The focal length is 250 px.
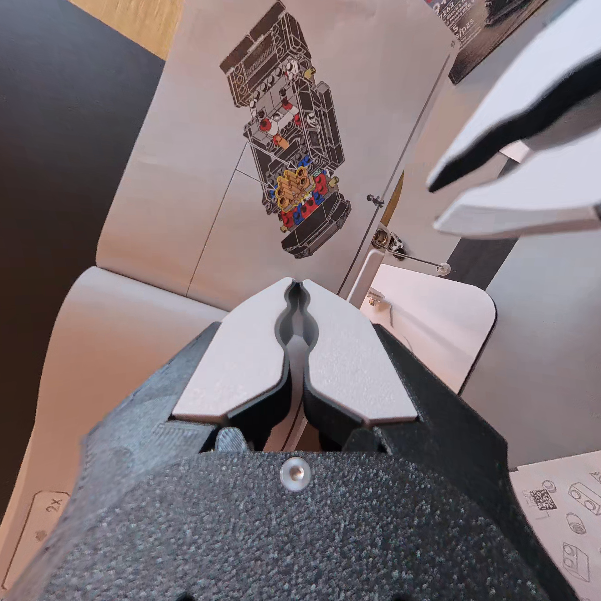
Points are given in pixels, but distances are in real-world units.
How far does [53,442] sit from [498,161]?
1.364 feet

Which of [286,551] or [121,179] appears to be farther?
[121,179]

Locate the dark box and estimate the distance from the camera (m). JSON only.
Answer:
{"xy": [471, 35], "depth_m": 0.278}

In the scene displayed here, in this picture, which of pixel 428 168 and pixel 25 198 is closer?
pixel 25 198

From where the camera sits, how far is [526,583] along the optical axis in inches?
1.48

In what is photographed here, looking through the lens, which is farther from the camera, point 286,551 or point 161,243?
point 161,243

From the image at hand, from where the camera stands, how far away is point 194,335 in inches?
4.62

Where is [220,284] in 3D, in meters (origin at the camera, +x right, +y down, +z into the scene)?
(-0.040, -0.008, 0.126)

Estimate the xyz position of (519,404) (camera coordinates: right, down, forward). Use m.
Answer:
(0.174, 0.083, 0.200)

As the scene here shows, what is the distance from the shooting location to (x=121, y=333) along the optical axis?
112 millimetres

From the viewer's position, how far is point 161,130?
110 mm

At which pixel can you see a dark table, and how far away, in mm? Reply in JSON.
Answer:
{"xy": [536, 357], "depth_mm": 200}

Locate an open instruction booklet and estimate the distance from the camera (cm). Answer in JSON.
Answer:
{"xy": [201, 136], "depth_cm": 11.3}

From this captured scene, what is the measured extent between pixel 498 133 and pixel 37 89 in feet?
0.615

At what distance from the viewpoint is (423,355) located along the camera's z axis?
26.4cm

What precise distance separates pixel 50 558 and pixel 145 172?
124 millimetres

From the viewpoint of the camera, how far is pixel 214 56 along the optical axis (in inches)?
4.26

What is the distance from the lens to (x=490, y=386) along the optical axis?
0.217 m

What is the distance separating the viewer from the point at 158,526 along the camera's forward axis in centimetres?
4.2

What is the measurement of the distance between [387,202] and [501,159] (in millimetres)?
220
